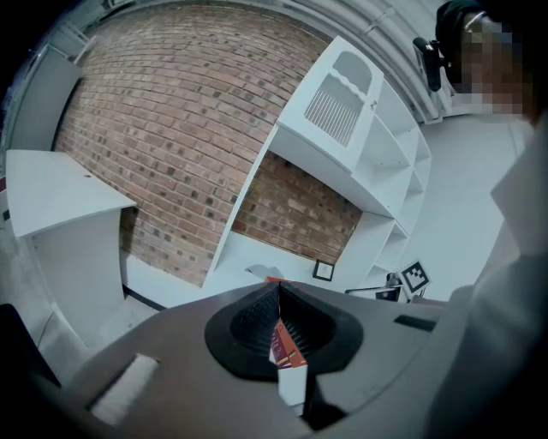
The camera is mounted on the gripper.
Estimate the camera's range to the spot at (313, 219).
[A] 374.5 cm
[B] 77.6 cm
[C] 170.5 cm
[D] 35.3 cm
B
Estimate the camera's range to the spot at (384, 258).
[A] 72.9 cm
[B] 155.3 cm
A
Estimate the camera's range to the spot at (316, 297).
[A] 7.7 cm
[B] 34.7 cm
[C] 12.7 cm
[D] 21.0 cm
A
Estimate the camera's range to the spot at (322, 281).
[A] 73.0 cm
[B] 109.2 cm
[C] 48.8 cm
A
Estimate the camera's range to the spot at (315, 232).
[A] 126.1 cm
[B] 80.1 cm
B
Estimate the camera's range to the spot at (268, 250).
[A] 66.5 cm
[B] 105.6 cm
A
